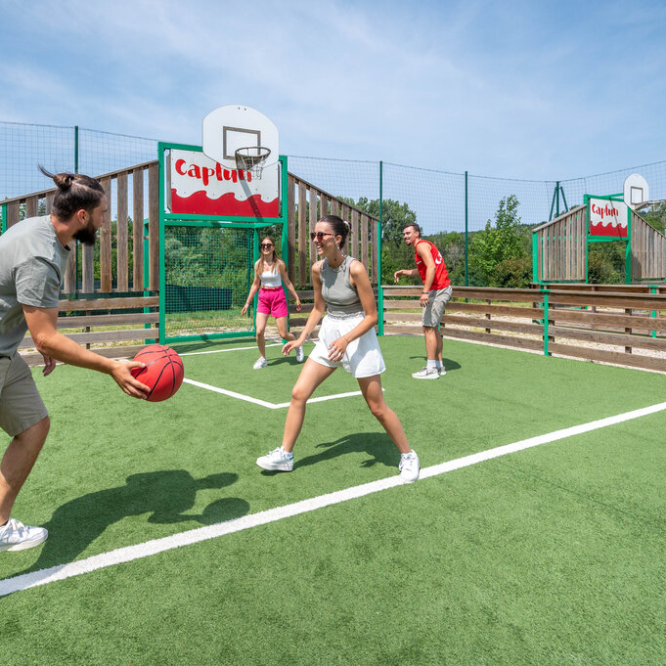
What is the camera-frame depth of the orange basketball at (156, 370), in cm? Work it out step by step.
Edges: (158, 344), (158, 402)
Real span parallel to the image plane: about 32.2 cm
Apparent span = 402 - 344 = 58 px
Focal length: about 570 px
Distance = focal length * real span / apparent span = 570 * 32.2 / 58 = 316.4 cm
